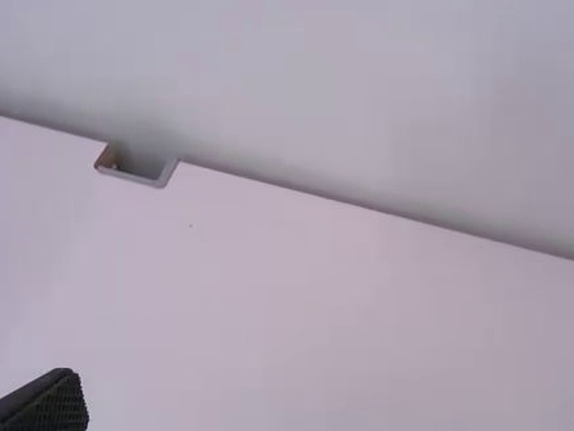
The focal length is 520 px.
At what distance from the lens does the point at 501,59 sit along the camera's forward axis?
30.0cm

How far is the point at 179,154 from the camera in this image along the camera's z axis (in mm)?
473

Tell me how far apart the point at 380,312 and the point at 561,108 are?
18.5cm

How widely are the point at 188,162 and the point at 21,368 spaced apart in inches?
8.39

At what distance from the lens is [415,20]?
0.298 metres

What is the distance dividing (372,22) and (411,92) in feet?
0.187

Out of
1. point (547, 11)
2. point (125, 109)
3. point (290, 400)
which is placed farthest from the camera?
point (125, 109)

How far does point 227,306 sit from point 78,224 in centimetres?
13.8

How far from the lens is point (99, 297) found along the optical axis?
0.376 m

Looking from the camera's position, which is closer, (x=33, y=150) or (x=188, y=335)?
(x=188, y=335)

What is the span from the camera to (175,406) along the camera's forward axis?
33.5 centimetres

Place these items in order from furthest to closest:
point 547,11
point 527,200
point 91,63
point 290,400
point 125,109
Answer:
point 125,109, point 91,63, point 527,200, point 290,400, point 547,11

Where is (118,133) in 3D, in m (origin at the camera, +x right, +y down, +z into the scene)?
(-0.151, -0.074, 0.475)

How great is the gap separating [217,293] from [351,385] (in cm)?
11.5

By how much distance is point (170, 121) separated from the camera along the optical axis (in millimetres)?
441

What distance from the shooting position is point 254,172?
0.461 m

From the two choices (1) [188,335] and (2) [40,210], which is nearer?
(1) [188,335]

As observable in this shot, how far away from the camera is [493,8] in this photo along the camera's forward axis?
0.277m

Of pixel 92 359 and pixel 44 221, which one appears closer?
pixel 92 359

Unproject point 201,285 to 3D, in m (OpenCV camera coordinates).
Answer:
(-0.062, 0.051, 0.383)

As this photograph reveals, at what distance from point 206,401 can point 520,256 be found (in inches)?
10.32

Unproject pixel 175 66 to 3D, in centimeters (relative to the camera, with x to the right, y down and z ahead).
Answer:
(-8.3, -11.2, 39.0)

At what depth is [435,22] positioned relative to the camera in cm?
29.5
